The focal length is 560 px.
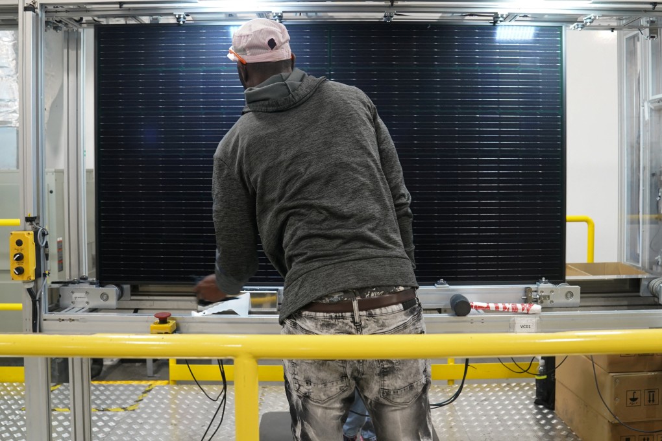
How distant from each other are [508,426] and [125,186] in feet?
9.35

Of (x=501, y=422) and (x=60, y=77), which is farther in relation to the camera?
(x=501, y=422)

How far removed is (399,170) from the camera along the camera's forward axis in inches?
80.8

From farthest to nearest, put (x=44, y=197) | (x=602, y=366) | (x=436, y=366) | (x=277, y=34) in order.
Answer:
1. (x=436, y=366)
2. (x=602, y=366)
3. (x=44, y=197)
4. (x=277, y=34)

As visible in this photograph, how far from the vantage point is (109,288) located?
2.93m

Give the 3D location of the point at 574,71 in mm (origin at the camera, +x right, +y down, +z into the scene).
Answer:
(3005, -1850, 6906)

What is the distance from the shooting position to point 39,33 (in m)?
2.65

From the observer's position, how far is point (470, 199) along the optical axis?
9.91 ft

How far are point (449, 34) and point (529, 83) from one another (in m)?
0.51

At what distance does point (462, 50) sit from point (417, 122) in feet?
1.46

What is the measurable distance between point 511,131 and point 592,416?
6.14 feet

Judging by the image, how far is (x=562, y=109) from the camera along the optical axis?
3000mm

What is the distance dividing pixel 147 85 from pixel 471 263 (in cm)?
199

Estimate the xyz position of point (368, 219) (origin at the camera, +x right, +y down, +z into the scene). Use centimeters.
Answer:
(12, 0, 179)

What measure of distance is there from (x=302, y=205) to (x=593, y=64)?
6.39 metres

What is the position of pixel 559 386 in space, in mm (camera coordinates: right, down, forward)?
(1587, 1155, 3875)

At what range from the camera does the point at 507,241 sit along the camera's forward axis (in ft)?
9.93

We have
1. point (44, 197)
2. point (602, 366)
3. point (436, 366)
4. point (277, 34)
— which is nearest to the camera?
point (277, 34)

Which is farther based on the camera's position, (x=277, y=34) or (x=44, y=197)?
(x=44, y=197)

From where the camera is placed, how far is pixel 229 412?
13.1 feet

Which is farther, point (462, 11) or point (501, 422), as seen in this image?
point (501, 422)

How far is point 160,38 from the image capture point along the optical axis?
2973 mm

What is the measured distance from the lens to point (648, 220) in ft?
10.5
